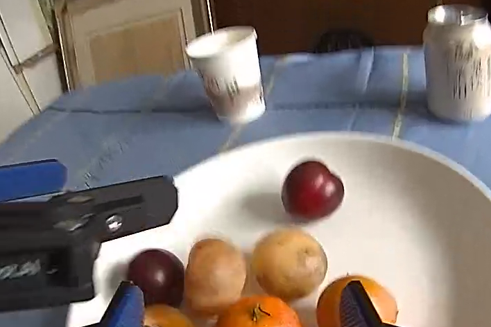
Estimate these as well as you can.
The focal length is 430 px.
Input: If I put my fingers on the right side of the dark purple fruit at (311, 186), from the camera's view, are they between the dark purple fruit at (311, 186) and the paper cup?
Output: no
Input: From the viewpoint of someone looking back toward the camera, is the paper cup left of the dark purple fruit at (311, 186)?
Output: no
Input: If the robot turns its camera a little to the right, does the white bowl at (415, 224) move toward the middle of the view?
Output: yes
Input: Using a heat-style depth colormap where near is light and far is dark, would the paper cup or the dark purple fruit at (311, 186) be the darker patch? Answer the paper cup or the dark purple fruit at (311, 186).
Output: the paper cup
